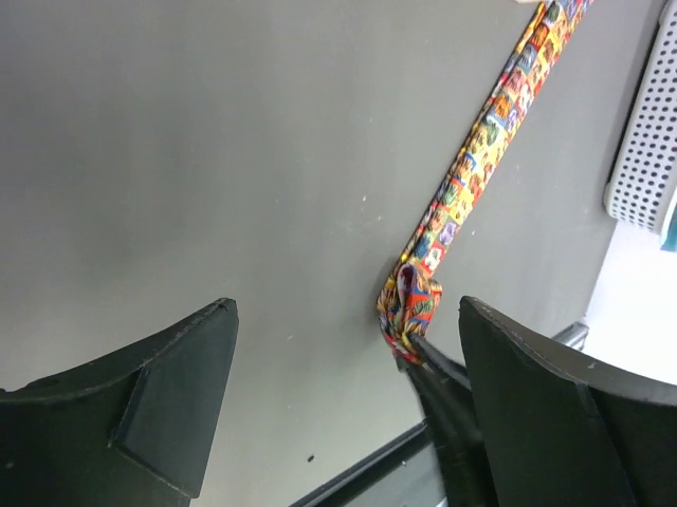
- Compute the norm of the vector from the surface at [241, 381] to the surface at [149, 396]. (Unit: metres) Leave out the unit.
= 0.147
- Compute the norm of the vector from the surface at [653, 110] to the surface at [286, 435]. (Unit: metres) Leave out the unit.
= 0.591
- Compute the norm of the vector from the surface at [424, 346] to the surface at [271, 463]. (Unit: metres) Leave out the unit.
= 0.125
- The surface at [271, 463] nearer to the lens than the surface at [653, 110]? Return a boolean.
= True
